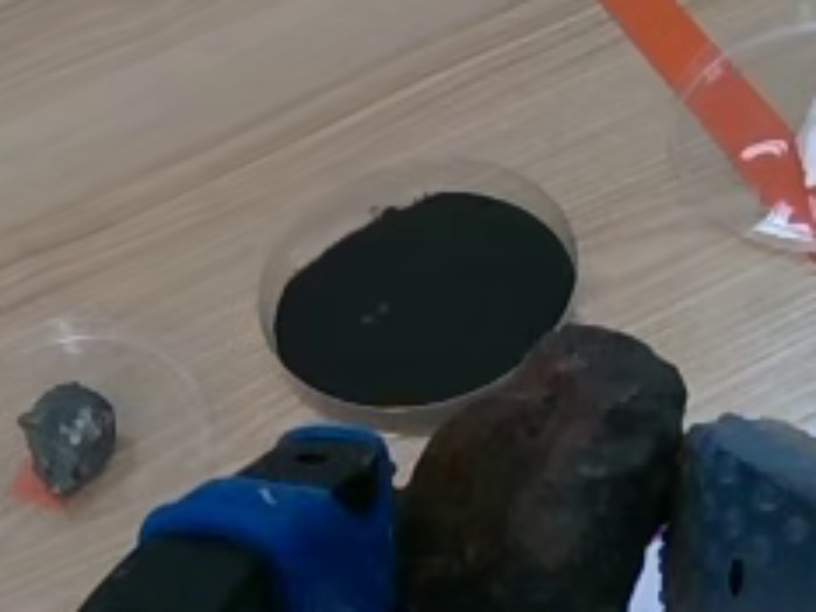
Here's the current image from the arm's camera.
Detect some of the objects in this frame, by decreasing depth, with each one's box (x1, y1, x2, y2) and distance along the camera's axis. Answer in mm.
- black powder: [273, 192, 578, 409]; 381 mm
- gray rock: [18, 381, 119, 497]; 363 mm

